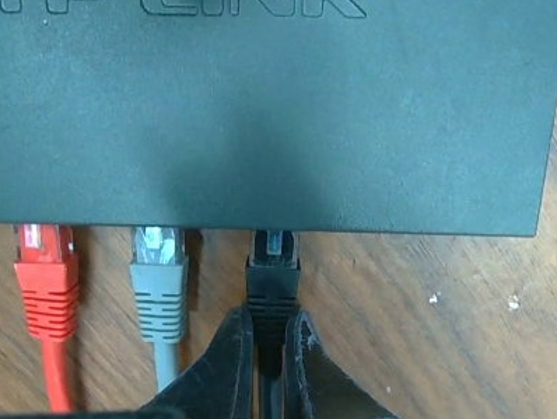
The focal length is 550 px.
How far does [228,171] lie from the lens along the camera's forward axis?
0.117 metres

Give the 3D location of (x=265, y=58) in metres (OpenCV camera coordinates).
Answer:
(-0.003, -0.030, 0.112)

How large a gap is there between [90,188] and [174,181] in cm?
1.8

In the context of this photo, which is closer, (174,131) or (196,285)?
(174,131)

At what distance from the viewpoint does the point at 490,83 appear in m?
0.113

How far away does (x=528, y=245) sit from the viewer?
0.146m

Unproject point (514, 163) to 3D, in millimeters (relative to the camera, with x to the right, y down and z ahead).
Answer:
(49, -10, 116)

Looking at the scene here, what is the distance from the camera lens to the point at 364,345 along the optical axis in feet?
0.505

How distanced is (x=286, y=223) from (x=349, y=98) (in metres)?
0.029

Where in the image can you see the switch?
(209, 88)

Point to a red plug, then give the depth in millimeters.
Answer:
(46, 285), 137 millimeters

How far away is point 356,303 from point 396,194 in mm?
44

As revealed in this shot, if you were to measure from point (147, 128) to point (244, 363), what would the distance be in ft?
0.170

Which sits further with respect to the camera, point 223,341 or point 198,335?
point 198,335

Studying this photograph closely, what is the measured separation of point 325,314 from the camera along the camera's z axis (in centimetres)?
15.2

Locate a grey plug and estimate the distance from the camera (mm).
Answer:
(158,285), 134 mm

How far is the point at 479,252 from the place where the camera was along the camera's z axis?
147mm

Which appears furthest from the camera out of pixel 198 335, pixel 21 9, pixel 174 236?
pixel 198 335

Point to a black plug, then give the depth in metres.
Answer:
(273, 272), 0.134 metres

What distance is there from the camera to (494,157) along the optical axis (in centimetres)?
11.6

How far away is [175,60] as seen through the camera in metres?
0.113
